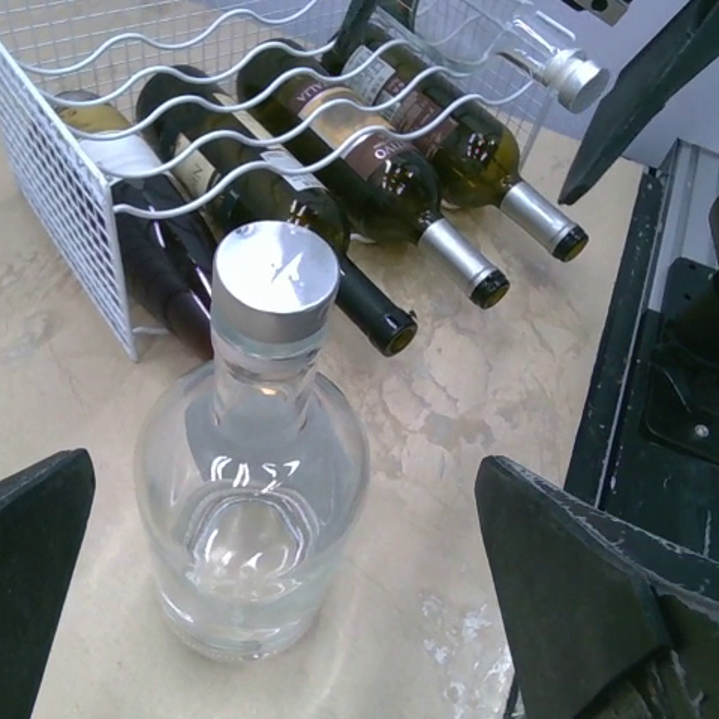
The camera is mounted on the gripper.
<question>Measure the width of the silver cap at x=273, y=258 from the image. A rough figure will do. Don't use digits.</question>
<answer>thirty-one millimetres</answer>
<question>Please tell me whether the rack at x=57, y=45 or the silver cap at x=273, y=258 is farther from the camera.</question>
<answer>the rack</answer>
